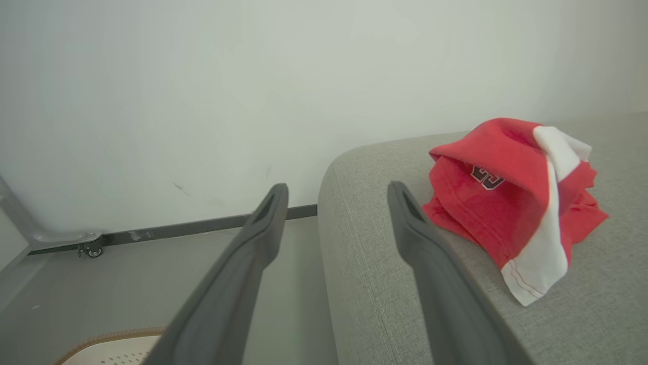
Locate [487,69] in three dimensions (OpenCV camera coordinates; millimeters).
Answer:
(423, -353, 656)

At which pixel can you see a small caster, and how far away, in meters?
(93, 251), 0.785 meters

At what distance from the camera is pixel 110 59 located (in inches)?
22.06

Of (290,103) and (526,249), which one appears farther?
(290,103)

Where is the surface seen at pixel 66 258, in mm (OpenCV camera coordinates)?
(-861, 185, 794)

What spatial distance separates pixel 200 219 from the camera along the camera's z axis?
2.747 feet

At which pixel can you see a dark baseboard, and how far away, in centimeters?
(202, 225), 84.7 centimeters

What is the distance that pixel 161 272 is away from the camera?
731mm

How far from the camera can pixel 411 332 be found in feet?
0.67

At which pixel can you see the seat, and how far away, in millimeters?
[385, 284], 245 millimeters

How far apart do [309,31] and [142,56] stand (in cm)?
39.1

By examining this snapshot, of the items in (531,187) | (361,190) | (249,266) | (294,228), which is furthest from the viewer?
(294,228)

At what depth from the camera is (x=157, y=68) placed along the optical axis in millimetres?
583

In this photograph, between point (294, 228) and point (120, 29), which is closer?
point (120, 29)

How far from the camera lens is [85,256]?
0.80m

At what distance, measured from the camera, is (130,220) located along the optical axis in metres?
0.80

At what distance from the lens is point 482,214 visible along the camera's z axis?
0.21m

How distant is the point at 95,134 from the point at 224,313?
85.6cm

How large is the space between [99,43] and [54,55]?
0.12 metres

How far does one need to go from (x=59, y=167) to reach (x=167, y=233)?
1.125 feet
